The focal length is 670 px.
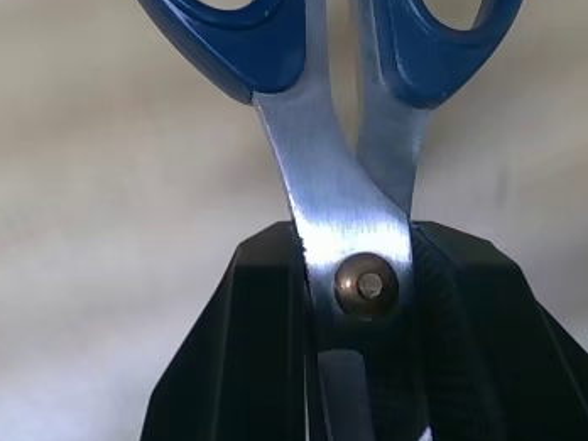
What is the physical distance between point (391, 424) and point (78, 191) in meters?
0.126

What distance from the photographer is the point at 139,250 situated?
0.182 metres

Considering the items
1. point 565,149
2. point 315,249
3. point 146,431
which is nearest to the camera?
point 146,431

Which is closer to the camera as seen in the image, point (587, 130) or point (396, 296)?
point (396, 296)

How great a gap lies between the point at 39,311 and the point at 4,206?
0.032 m

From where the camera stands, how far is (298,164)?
89 mm

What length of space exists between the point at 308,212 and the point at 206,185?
98 mm

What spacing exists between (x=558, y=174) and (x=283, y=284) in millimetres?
120

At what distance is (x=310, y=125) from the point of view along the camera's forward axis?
0.090m

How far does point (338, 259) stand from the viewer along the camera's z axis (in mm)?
88

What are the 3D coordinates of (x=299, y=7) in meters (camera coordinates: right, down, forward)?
(0.001, -0.030, 0.090)

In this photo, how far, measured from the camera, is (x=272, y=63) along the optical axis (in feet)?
0.294

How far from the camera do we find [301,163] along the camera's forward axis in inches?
3.52

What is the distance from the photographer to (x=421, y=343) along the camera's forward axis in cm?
8.8

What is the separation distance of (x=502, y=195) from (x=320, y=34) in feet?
0.325

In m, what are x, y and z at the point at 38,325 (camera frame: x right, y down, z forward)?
(-0.069, 0.028, 0.181)

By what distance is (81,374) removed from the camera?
0.178 metres

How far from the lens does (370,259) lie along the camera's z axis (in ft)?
0.289

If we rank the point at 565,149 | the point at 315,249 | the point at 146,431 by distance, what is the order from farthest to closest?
the point at 565,149 → the point at 315,249 → the point at 146,431

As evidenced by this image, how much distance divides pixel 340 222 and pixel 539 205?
0.102 meters

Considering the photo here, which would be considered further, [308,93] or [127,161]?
[127,161]

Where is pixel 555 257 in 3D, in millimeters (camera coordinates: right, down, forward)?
(67, 10, 170)
